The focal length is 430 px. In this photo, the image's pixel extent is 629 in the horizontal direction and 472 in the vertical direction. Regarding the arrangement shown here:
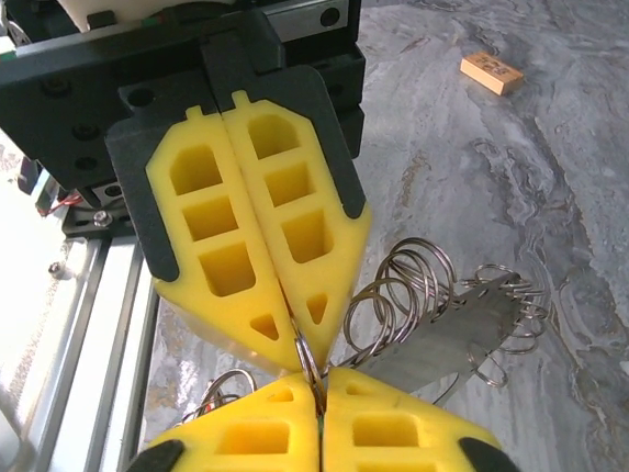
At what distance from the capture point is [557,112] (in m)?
0.405

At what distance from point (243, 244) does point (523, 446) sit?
0.705ft

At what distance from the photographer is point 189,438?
66 mm

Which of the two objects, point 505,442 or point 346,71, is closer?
point 346,71

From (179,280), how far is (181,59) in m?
0.056

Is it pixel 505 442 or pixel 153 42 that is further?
pixel 505 442

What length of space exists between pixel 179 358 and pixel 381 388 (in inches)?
8.71

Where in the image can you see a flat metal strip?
(463, 335)

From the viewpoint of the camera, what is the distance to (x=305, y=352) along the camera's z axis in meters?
0.090

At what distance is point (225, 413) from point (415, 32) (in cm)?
55.1

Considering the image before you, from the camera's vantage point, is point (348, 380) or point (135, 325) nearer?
point (348, 380)

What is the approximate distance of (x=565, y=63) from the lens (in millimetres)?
459

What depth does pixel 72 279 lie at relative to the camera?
319mm

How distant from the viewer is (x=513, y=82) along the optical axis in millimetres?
423

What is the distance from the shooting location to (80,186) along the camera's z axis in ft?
0.424

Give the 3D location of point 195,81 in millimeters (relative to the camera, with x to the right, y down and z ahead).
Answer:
(-30, -39, 107)

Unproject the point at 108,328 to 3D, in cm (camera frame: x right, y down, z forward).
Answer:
(-14.0, 6.3, 29.1)

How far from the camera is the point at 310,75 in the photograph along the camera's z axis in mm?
104

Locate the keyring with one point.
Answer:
[306, 354]
